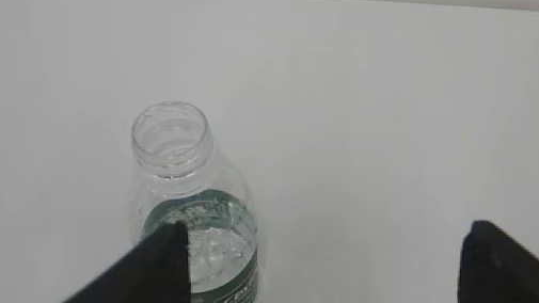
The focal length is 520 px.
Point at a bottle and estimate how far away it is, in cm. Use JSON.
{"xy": [188, 184], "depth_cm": 21.7}
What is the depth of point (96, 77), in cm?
43.7
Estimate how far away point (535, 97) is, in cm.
46.1
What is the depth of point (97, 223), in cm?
35.9
